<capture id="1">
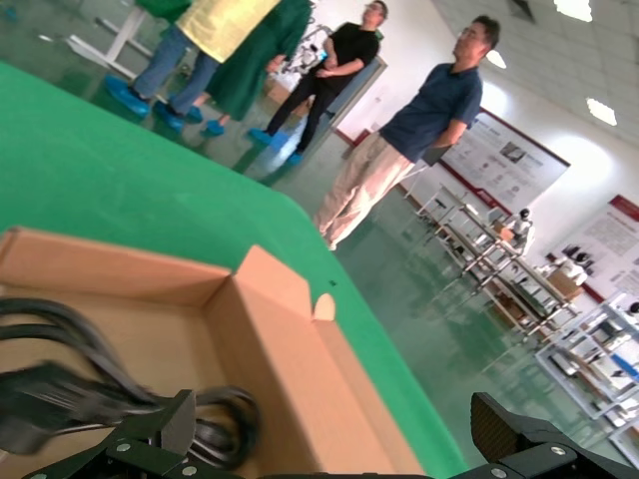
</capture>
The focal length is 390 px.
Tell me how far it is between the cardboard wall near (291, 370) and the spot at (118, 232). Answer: approximately 23.3 cm
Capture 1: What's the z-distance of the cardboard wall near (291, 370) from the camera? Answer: approximately 33.8 cm
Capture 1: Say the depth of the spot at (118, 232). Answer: approximately 40.7 cm
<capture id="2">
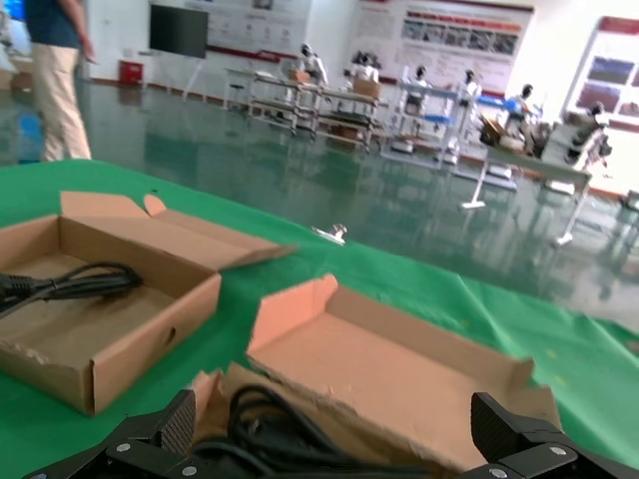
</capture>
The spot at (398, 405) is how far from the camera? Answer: approximately 35.1 cm
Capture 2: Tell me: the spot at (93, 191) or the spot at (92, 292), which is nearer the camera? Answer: the spot at (92, 292)
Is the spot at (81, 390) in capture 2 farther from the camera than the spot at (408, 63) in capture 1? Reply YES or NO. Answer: NO
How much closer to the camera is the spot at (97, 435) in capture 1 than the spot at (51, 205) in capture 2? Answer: 40.1 cm
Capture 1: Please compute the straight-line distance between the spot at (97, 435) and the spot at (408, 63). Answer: approximately 611.5 cm
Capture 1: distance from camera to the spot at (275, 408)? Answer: approximately 30.1 cm
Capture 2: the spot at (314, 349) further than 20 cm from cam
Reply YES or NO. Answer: YES
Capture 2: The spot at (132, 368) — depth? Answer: approximately 33.4 cm
